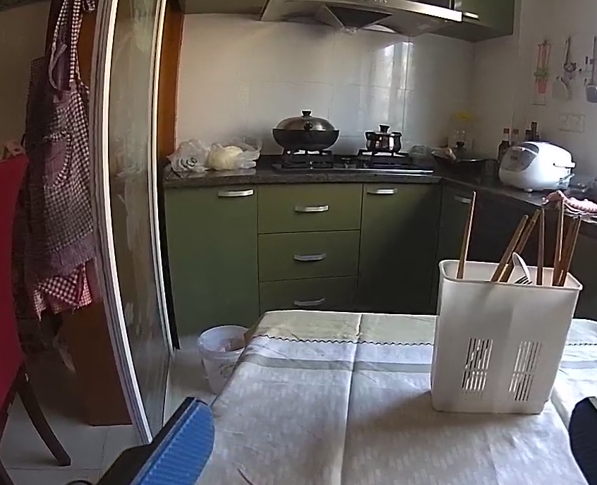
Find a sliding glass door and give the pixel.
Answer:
[139, 174]

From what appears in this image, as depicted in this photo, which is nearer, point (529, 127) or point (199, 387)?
point (199, 387)

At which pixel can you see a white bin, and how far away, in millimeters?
(219, 357), 1579 millimeters

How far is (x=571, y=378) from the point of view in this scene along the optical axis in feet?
1.50

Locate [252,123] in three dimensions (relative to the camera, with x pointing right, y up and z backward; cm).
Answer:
(-26.1, 62.6, -225.3)

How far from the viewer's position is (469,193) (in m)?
1.74

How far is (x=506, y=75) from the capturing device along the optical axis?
2112 mm

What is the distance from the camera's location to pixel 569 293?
1.164 feet

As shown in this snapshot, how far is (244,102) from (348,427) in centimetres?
206.3

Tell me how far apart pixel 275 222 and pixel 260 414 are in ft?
4.81

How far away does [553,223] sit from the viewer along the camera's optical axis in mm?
1221

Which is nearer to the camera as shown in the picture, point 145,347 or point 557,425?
point 557,425

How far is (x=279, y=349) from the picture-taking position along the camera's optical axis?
0.57 m

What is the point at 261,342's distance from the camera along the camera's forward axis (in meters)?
0.59

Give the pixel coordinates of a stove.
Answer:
(345, 162)

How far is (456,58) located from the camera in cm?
237.1

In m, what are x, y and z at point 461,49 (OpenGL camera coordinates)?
(0.937, 1.212, -2.357)

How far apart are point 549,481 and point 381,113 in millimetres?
2287

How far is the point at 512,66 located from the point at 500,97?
0.665 feet

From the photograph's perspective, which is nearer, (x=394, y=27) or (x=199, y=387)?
(x=199, y=387)

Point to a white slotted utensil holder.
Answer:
(504, 337)
